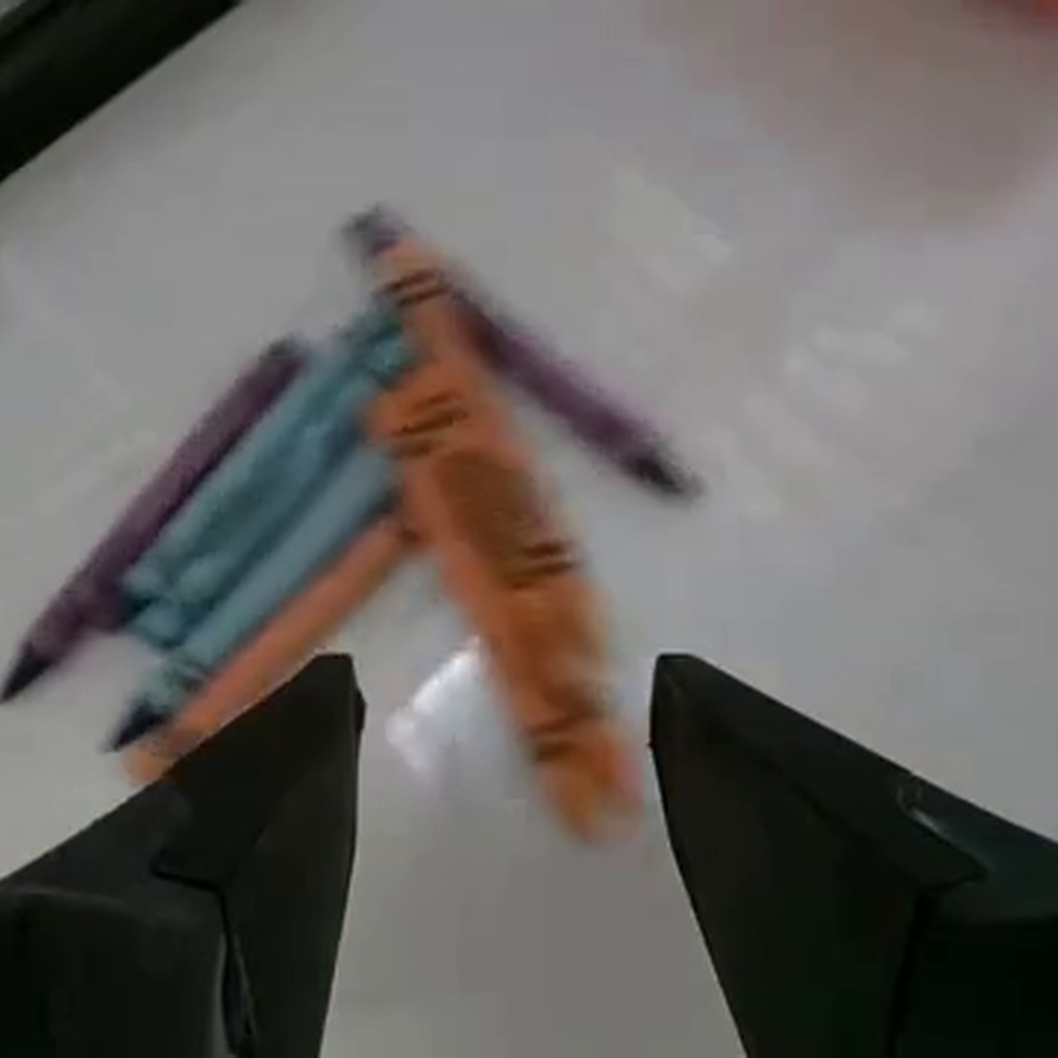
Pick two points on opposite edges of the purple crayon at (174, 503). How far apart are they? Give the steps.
Real size ≈ 8.8 cm
Edge pixels: (27, 685), (302, 348)
Apparent size = √((302 - 27)² + (685 - 348)²) = 435 px
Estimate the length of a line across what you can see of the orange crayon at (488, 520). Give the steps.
Real size ≈ 2.3 cm
Edge pixels: (433, 547), (539, 497)
Apparent size = √((539 - 433)² + (547 - 497)²) = 117 px
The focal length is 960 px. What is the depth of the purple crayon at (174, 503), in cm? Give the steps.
Depth = focal length · real size / apparent size = 960 · 8.8 / 435 = 19.4 cm
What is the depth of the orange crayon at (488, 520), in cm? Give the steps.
Depth = focal length · real size / apparent size = 960 · 2.3 / 117 = 18.9 cm
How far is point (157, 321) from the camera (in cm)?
21.0
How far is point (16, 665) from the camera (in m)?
0.187
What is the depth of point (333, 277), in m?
0.209
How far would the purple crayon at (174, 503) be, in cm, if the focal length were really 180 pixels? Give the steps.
Depth = focal length · real size / apparent size = 180 · 8.8 / 435 = 3.6 cm
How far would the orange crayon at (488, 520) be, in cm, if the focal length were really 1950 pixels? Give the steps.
Depth = focal length · real size / apparent size = 1950 · 2.3 / 117 = 38.3 cm
